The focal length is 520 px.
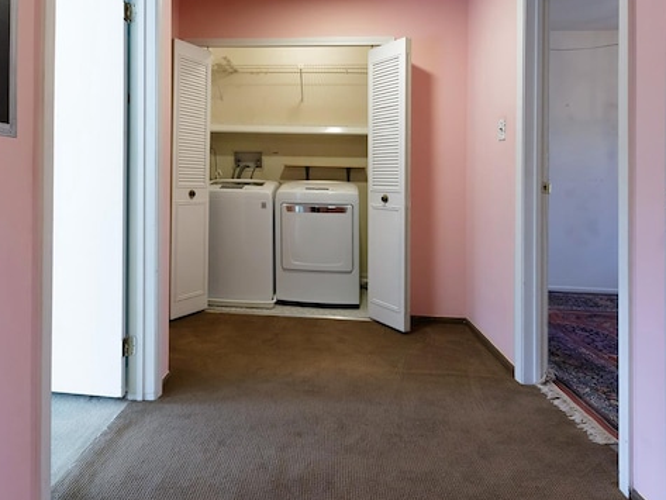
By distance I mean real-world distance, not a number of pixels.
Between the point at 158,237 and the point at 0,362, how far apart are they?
3.89 ft

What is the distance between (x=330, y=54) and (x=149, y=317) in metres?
3.81

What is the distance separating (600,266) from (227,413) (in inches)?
165

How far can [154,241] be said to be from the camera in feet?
7.36

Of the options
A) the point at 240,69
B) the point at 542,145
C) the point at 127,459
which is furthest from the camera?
the point at 240,69

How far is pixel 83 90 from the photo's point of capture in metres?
2.19

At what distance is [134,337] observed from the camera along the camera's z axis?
2271 millimetres

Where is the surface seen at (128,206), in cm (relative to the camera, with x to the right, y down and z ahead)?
(-90, -19, 224)

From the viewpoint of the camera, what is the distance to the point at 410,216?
3.82 metres

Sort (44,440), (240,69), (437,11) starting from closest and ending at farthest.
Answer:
(44,440), (437,11), (240,69)

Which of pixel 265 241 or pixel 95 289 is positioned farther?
pixel 265 241

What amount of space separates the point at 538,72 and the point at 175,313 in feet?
9.03

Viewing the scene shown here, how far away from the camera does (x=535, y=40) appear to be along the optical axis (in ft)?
8.78

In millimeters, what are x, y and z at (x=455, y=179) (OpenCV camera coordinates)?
(884, -513, 3904)

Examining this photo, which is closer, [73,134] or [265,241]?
[73,134]

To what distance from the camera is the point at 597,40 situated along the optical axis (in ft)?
16.3

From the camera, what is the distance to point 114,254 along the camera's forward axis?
222 cm

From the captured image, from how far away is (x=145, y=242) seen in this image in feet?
7.34

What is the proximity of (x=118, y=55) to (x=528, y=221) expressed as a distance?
6.78ft

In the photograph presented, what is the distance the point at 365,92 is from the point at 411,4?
142 centimetres

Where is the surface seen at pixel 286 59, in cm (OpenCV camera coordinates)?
(-47, -190, 523)

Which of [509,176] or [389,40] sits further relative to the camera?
[389,40]

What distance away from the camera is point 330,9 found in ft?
12.8
